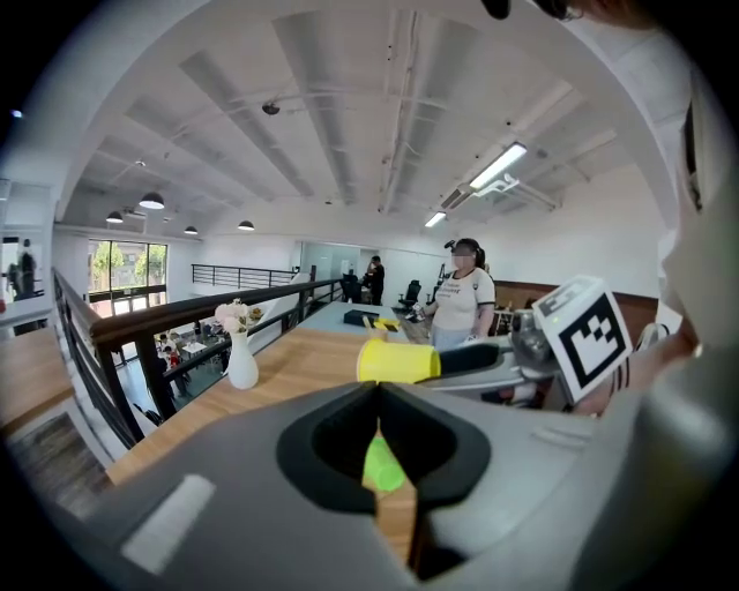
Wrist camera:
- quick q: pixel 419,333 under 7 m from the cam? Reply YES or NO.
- YES.
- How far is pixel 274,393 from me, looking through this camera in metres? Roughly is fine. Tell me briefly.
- Roughly 0.5 m from the viewpoint.
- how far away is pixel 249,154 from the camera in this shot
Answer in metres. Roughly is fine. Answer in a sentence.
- The camera is 2.9 m from pixel 249,154.
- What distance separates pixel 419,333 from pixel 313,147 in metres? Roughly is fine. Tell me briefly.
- About 4.9 m.
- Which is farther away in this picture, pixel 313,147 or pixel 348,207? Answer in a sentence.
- Pixel 348,207 is the more distant one.
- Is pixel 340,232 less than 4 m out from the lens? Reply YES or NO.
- NO.
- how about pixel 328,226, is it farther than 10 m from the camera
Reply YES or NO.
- NO.
